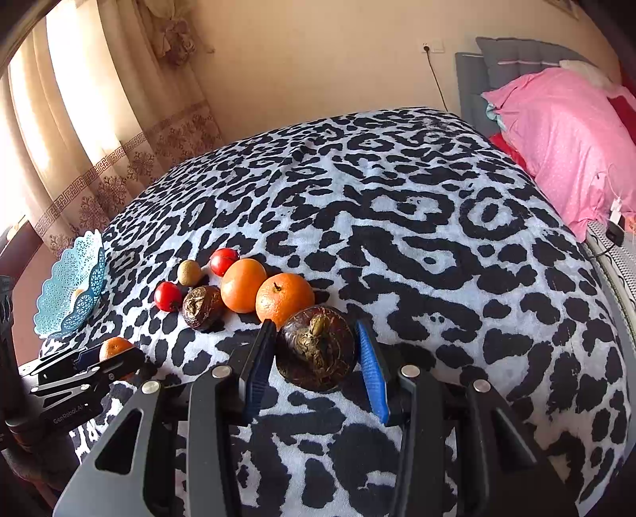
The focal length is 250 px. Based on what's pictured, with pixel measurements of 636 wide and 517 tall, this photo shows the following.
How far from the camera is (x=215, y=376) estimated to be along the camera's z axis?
0.069m

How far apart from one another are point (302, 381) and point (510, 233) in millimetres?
198

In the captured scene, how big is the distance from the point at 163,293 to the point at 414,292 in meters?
0.217

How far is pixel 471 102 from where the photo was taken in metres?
1.068

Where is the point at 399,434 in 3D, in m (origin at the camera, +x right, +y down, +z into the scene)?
(0.045, 0.092, 0.102)

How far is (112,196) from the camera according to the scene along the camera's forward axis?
2.238ft

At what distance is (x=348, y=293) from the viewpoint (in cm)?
17.2

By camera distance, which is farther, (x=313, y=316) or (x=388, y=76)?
(x=388, y=76)

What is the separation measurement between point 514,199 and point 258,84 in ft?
5.449

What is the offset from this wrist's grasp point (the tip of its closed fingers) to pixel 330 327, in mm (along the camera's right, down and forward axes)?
(5, -7, -21)

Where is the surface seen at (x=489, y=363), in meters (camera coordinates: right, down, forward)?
(0.103, 0.060, 0.109)

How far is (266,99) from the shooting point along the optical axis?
1350 mm

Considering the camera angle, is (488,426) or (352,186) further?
(352,186)

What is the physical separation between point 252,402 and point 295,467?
0.078 m

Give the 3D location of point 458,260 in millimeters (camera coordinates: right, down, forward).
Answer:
(108, -2, 163)

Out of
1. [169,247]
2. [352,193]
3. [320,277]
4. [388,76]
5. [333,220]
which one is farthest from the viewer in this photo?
[388,76]

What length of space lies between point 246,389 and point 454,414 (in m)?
0.068

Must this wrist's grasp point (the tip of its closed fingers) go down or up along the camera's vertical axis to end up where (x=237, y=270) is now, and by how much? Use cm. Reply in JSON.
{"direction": "up", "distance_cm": 3.1}

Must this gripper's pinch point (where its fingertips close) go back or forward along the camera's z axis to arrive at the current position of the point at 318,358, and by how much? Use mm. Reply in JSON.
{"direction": "back", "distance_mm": 29}

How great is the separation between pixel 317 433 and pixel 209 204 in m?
0.309

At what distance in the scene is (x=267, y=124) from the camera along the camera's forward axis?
4.869ft

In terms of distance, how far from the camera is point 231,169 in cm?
39.8

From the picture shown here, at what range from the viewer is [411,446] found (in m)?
0.043

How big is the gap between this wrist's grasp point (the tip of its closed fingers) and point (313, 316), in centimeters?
2.0

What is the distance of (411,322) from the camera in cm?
14.5

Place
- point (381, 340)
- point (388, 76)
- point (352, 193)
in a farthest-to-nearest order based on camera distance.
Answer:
1. point (388, 76)
2. point (352, 193)
3. point (381, 340)

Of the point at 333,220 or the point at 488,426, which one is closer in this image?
the point at 488,426
